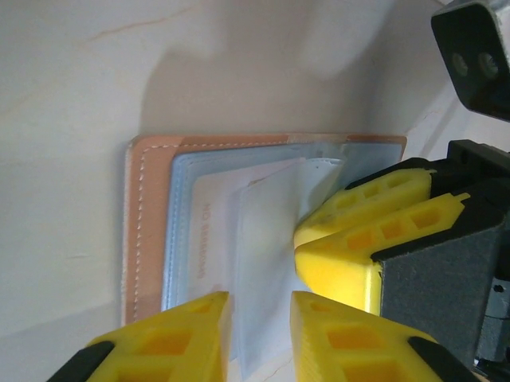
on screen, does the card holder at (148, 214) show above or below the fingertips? above
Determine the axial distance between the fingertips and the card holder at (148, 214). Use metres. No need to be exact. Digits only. 0.01
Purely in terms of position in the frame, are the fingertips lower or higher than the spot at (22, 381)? higher
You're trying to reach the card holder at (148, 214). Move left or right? left
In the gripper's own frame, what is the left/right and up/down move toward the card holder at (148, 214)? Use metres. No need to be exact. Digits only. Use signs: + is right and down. -0.03, -0.03
